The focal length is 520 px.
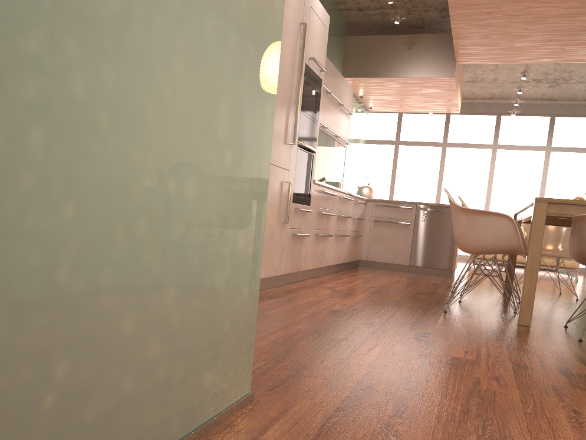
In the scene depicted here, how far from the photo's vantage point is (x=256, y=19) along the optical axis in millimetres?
1303

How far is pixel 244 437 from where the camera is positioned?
3.95ft

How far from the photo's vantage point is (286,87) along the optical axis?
12.6ft

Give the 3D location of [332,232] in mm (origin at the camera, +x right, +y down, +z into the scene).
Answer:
(411, 128, 5397)

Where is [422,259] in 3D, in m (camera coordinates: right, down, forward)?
(1.64, 0.50, 6.55)

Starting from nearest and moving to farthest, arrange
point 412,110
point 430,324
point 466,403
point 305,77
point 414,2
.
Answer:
point 466,403 → point 430,324 → point 305,77 → point 414,2 → point 412,110

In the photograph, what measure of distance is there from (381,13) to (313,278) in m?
4.23

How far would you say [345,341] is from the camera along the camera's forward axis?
7.71ft

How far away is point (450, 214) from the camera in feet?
21.2

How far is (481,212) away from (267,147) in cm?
241

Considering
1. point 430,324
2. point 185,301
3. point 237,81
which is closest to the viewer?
point 185,301

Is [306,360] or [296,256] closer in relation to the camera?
[306,360]

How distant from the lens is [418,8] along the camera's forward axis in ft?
23.2

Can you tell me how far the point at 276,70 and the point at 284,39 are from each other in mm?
2436

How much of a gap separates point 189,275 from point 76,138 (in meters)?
0.41

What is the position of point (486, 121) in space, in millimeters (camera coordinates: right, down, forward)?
(4058, -2044, 11224)

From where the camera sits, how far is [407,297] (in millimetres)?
4125

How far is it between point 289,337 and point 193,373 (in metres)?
1.21

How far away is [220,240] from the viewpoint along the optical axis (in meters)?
1.21

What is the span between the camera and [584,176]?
34.6 ft

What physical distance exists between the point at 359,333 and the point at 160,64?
1893 mm

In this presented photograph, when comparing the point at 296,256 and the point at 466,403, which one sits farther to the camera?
the point at 296,256

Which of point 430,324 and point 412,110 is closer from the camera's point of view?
point 430,324
